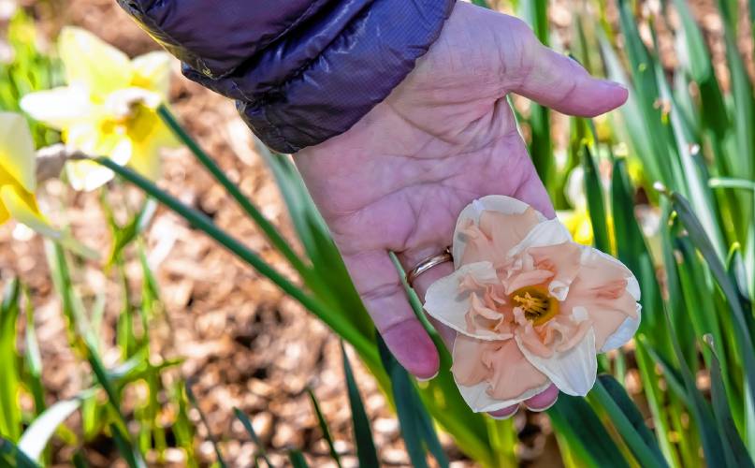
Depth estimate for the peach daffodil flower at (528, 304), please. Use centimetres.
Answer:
53cm.
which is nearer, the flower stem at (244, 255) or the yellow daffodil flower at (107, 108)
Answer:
The flower stem.
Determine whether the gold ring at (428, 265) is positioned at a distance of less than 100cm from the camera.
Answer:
Yep.
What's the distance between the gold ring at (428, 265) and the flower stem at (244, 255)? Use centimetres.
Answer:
8cm.
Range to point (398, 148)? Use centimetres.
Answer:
59cm.
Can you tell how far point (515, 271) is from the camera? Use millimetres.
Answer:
521mm.
